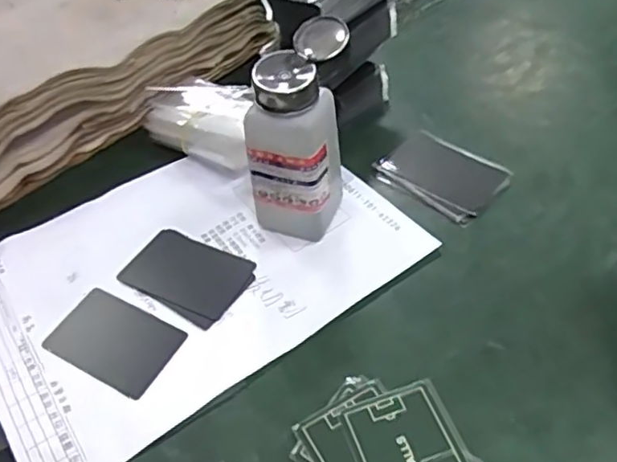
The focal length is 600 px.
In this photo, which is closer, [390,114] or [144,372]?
[144,372]

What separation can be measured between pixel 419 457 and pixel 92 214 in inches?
12.16

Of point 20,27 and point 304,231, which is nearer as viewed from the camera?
point 304,231

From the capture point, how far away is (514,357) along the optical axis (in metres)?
0.36

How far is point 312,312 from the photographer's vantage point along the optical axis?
401mm

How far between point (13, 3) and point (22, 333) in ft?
1.20

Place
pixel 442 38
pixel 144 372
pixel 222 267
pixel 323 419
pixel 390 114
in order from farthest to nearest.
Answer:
pixel 442 38 → pixel 390 114 → pixel 222 267 → pixel 144 372 → pixel 323 419

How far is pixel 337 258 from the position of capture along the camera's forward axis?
433 millimetres

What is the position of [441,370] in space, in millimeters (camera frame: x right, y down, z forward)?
(80, 84, 366)

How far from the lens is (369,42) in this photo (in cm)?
50.4

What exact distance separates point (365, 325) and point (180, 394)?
124 mm

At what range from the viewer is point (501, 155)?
495mm

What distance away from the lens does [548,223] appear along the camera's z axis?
434mm

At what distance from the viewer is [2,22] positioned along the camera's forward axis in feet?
1.84

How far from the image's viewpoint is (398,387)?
1.164 feet

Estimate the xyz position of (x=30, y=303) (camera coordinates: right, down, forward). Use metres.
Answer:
(-0.195, 0.051, 0.420)

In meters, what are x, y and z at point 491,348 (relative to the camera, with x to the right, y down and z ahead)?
(0.111, 0.071, 0.371)

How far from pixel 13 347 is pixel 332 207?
0.795 ft

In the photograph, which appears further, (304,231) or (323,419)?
(304,231)

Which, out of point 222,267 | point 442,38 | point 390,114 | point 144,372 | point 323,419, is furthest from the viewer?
point 442,38

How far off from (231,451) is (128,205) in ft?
0.76

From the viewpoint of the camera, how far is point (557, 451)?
0.33 meters

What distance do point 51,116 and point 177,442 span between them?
29.1 centimetres
